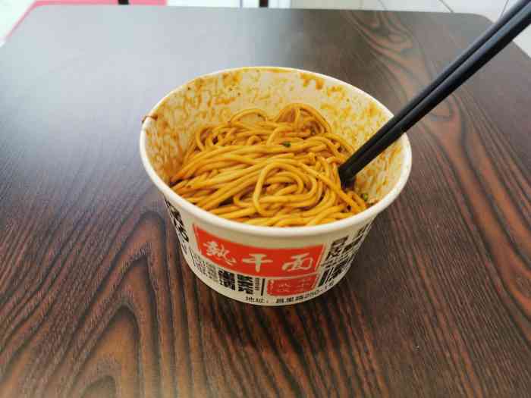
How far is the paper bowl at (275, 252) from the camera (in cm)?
26.1
